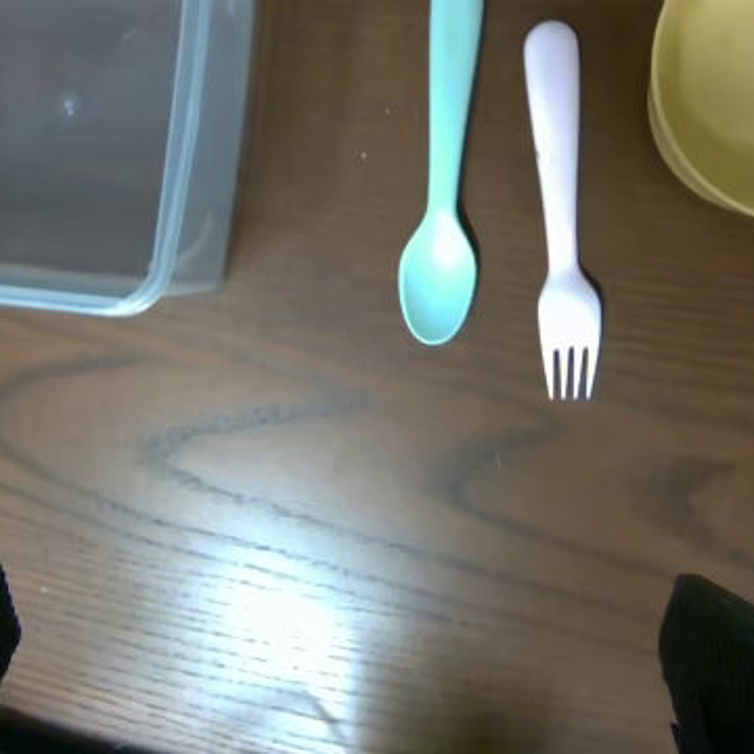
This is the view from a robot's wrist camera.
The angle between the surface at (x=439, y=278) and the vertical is 89°.
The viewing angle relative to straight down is 7°.
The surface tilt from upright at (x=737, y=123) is 87°.
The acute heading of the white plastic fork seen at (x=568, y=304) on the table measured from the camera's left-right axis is 86°.
